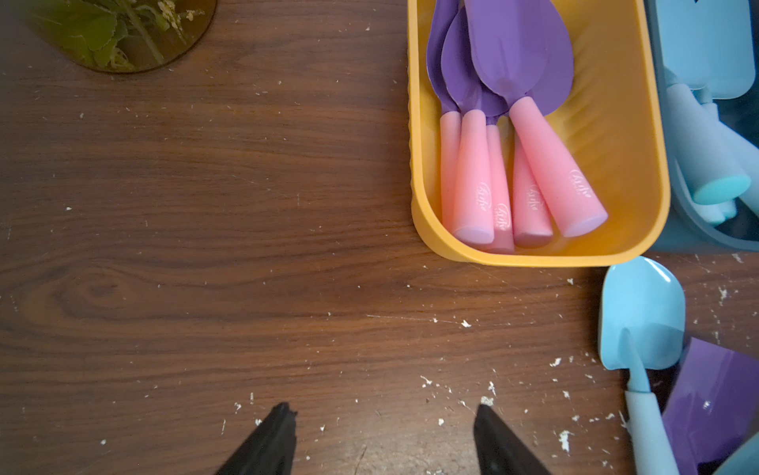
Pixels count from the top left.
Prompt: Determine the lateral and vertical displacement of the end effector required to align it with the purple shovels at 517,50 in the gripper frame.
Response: 10.9 cm right; 12.5 cm up

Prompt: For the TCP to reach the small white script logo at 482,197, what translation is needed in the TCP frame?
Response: 6.6 cm right; 3.9 cm up; 10.3 cm forward

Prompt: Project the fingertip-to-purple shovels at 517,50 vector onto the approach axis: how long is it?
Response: 19.1 cm

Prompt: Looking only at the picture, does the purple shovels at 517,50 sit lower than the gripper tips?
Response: no

